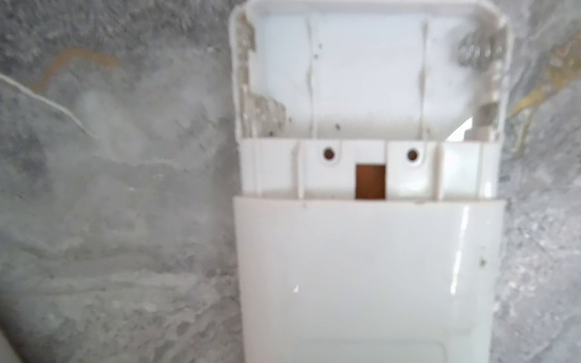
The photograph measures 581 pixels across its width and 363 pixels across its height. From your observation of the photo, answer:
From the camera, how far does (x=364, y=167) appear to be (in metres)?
0.071

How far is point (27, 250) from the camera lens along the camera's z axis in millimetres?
98

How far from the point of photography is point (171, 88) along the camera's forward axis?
0.088 metres

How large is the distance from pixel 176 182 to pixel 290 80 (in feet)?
0.112

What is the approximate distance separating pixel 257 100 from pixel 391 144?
2.9 centimetres

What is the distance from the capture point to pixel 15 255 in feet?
0.323

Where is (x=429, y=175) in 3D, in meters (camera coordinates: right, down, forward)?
(0.027, -0.001, 0.066)

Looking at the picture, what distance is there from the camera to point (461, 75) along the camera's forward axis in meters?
0.072

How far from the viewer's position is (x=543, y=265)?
0.075 m

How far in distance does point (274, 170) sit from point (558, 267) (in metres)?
0.070

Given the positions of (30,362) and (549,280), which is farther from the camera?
(30,362)

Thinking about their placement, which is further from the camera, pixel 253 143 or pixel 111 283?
pixel 111 283

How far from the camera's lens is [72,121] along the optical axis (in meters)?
0.092

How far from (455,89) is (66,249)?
3.75 inches

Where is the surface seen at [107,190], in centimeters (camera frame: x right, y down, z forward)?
(-4.0, 0.3, 9.3)

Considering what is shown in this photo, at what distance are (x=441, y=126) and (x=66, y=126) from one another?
0.082m

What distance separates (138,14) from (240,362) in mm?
77

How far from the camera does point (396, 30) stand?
74 mm

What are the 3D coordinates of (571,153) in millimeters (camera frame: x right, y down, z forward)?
(64, -7, 72)

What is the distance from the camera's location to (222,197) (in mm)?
88

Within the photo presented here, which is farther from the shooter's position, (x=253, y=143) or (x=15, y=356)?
(x=15, y=356)
